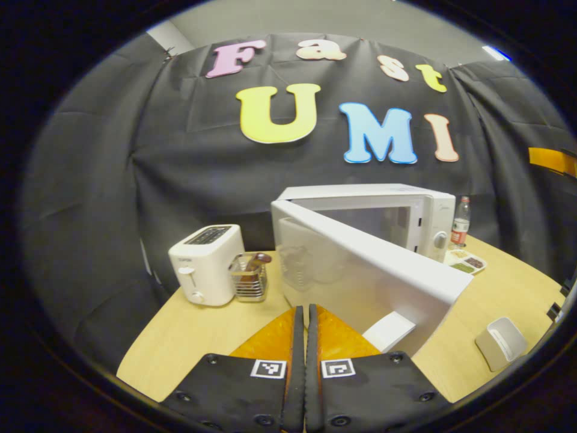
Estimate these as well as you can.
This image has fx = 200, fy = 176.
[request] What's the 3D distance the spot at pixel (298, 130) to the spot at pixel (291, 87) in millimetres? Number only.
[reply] 266
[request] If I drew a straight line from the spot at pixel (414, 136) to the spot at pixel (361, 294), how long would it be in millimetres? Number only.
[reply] 950
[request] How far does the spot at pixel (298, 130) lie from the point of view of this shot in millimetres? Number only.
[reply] 718
